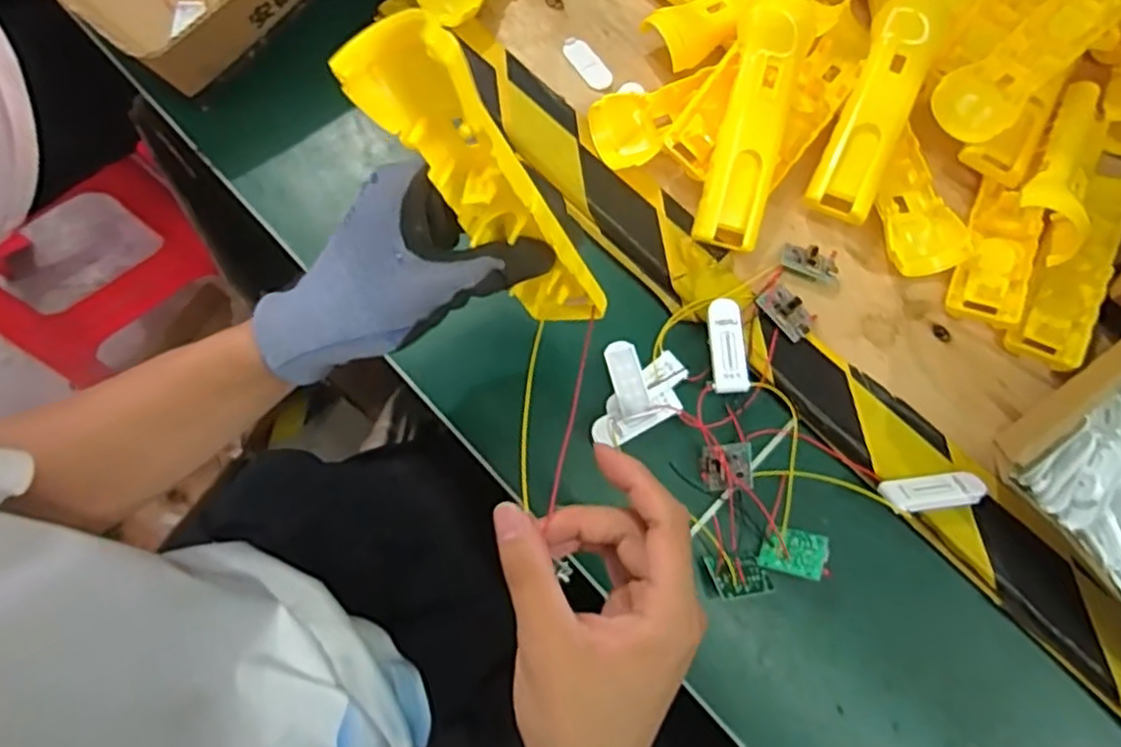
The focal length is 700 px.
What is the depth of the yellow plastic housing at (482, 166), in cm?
30.2
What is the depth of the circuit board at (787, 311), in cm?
44.7
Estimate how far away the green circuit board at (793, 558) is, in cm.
40.1
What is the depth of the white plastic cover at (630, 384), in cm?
43.8
